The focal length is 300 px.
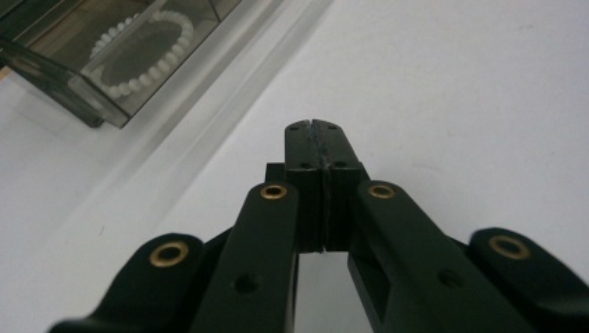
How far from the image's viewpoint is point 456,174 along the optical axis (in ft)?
0.387

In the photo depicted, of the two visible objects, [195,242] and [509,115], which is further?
[509,115]

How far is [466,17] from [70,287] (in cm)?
24.0

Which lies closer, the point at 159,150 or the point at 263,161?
the point at 263,161

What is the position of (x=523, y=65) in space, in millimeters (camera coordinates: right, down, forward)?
(101, -45, 132)

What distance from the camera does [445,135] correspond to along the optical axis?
12.7 centimetres

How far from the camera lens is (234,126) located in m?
0.166

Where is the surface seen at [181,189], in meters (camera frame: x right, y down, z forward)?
(-0.058, 0.011, 0.154)

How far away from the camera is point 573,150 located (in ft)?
0.356

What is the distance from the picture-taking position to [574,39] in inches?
5.17

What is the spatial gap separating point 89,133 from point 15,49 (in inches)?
2.50

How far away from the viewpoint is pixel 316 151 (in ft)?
0.315

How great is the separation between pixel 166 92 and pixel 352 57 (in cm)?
12.5

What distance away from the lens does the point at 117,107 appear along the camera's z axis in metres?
0.137

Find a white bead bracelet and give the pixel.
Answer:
(142,52)

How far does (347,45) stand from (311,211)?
12.1cm

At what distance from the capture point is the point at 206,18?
15.9 centimetres

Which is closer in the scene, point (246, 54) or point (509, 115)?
point (509, 115)
